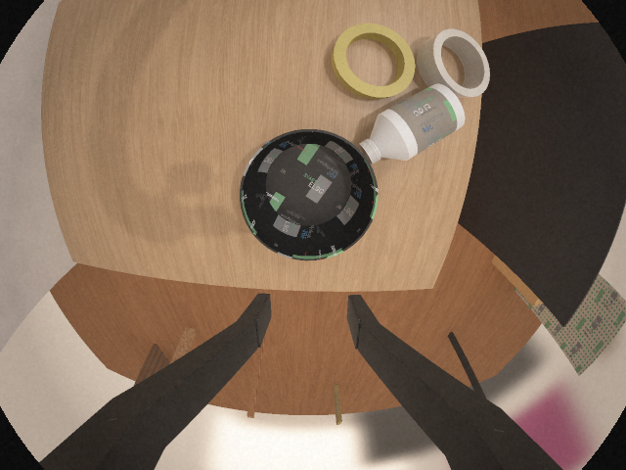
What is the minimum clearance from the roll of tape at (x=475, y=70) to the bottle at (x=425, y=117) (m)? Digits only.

0.006

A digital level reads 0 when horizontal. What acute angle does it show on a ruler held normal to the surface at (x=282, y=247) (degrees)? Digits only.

5

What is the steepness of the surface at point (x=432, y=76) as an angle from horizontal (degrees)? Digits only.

90

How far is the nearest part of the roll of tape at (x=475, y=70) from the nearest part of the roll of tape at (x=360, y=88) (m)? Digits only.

0.016

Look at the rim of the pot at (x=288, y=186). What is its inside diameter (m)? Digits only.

0.153

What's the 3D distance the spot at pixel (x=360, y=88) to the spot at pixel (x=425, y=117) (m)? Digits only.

0.085

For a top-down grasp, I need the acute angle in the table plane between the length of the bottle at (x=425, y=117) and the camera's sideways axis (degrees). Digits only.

35

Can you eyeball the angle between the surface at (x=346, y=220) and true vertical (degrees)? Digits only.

23

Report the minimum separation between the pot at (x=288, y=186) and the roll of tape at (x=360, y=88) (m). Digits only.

0.067

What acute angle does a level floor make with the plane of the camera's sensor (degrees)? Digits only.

28

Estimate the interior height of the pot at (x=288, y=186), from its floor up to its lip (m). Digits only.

0.063

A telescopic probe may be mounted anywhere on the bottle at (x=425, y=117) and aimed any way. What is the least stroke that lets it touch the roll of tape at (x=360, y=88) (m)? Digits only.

0.011

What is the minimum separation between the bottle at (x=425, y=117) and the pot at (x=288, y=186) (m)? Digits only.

0.007

